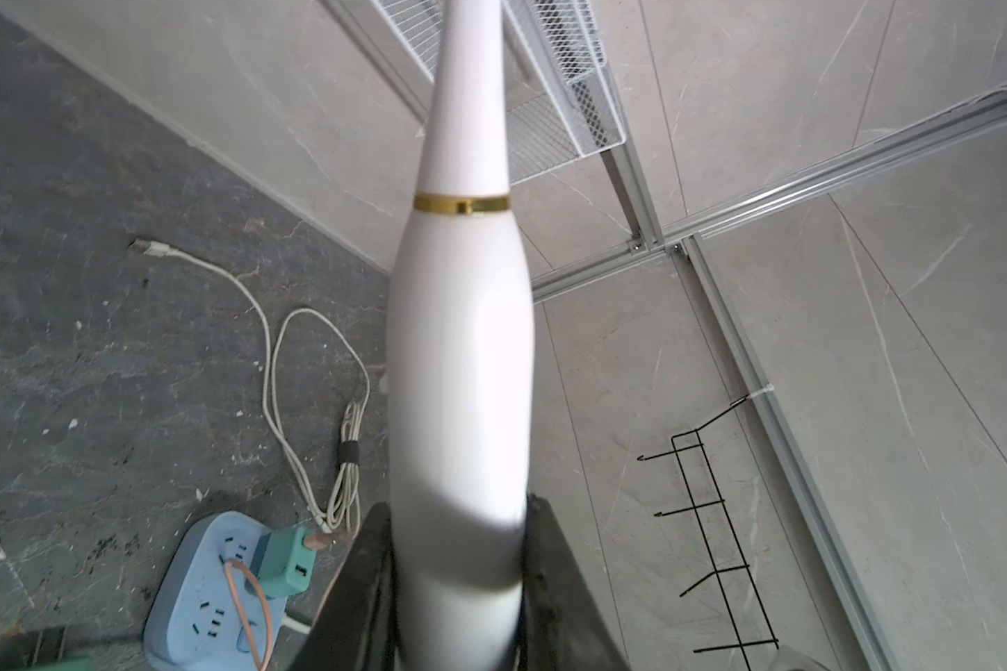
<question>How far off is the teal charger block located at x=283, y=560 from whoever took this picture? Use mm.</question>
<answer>Around 358 millimetres.</answer>
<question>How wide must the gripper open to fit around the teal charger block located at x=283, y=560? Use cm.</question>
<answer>4.4 centimetres, roughly.</answer>
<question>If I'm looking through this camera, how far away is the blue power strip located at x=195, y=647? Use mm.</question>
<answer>It's roughly 321 millimetres from the lens.</answer>
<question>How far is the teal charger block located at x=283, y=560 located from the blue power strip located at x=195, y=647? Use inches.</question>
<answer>I get 2.7 inches.</answer>
